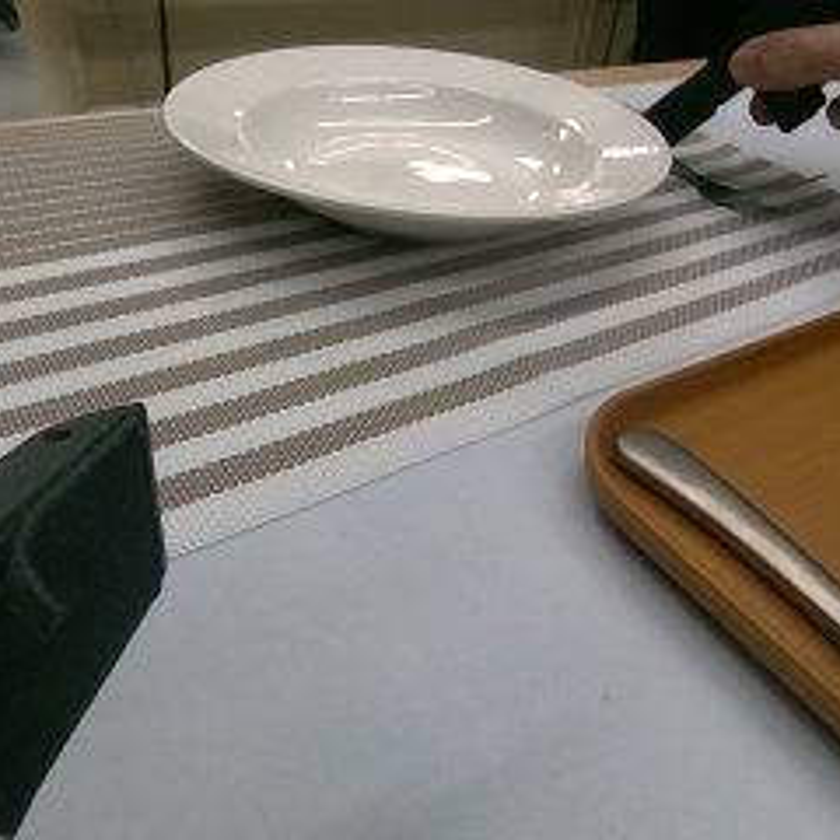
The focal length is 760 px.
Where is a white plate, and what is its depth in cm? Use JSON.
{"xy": [442, 148], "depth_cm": 37.5}
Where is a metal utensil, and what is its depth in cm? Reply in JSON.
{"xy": [652, 456], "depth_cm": 20.3}
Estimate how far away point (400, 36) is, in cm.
168.7
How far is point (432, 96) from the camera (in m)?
0.393
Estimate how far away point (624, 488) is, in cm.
19.9
